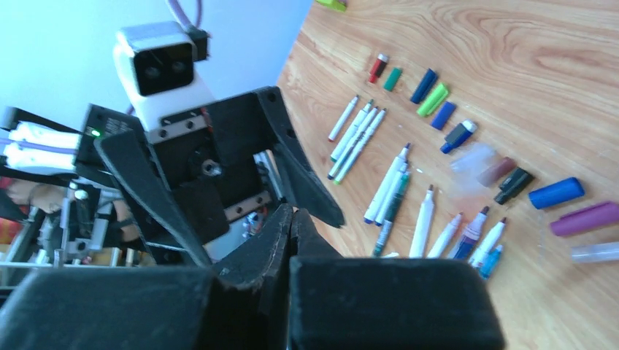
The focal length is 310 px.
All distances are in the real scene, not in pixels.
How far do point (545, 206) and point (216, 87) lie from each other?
2.486 feet

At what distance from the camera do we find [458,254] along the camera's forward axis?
0.928 feet

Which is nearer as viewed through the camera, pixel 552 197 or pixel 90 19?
pixel 552 197

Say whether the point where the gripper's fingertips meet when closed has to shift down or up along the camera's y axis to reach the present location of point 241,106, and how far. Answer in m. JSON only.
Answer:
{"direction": "up", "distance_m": 0.071}

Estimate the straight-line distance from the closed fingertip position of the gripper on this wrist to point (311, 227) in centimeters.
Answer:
3.9

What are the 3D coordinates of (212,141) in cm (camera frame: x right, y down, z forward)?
(-7.5, -2.6, 24.9)

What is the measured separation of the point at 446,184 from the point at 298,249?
0.274m

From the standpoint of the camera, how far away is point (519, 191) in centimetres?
25.9

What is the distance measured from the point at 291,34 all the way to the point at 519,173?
680mm

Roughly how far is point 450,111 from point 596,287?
7.57 inches

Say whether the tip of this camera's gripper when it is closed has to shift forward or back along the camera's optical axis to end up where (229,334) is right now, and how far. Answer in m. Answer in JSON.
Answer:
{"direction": "back", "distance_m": 0.104}

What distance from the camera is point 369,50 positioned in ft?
1.587

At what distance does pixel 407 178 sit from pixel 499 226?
4.53 inches

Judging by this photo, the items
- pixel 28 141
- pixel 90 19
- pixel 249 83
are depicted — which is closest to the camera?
pixel 28 141

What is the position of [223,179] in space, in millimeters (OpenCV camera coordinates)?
(-68, 5, 258)

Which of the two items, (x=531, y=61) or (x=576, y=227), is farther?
(x=531, y=61)

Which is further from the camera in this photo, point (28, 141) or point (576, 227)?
point (28, 141)

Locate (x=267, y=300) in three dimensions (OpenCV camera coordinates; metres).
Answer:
(-0.007, 0.024, 0.059)

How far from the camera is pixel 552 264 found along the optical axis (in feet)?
0.763

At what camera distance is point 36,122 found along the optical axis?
0.415 meters

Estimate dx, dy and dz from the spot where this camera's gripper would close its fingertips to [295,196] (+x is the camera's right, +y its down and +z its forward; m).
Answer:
(-0.002, 0.001, 0.104)

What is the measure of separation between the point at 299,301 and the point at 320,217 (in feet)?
0.663

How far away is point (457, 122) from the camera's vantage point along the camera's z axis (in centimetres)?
32.7

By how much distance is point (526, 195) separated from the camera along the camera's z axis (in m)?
0.257

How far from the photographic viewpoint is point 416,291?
0.033m

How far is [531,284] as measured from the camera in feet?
0.792

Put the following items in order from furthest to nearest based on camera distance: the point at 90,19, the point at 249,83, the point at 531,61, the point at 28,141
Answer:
the point at 249,83 > the point at 90,19 > the point at 28,141 > the point at 531,61
